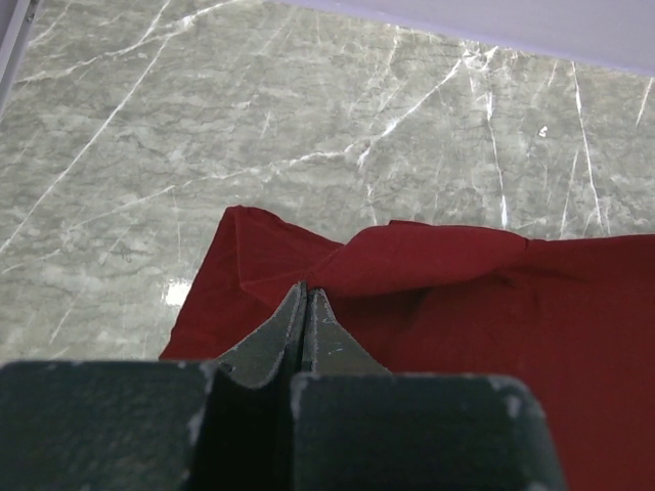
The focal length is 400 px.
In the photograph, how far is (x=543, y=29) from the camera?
398 mm

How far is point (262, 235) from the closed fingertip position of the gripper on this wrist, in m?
0.188

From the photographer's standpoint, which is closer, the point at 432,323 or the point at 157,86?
the point at 432,323

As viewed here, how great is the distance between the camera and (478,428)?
30 millimetres

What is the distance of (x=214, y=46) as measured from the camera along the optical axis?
38.4 cm

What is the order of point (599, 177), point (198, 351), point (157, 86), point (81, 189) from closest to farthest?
point (198, 351) → point (81, 189) → point (157, 86) → point (599, 177)

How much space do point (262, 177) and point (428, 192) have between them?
154 mm

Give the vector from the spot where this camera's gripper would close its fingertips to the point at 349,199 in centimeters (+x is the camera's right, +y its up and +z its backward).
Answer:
(2.7, 6.1, -21.6)

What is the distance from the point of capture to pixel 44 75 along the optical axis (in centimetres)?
36.0

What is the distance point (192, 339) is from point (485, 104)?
35.3 centimetres

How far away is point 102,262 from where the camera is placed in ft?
1.086

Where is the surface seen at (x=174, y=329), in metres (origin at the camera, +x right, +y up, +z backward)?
(-0.122, -0.066, -0.321)

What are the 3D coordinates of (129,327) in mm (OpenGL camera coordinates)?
(-159, -65, -323)

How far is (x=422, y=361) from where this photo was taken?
324 mm

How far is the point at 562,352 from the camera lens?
340mm

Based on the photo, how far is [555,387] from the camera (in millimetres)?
333

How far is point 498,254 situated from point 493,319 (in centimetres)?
5.7

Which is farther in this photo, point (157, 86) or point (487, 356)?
point (157, 86)

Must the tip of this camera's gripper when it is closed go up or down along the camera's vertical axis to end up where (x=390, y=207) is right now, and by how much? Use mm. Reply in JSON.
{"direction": "up", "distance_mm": 55}

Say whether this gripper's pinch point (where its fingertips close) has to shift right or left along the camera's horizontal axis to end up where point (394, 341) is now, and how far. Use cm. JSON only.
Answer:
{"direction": "right", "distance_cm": 6.1}

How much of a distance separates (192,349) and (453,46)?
386 millimetres

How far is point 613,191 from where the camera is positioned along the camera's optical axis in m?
0.396

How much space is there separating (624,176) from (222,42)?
423 millimetres

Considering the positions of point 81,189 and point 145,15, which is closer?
point 81,189

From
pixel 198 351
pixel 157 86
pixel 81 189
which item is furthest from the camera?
pixel 157 86

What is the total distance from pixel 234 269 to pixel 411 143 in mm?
204

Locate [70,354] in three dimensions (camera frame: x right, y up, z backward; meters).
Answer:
(-0.203, -0.084, -0.314)
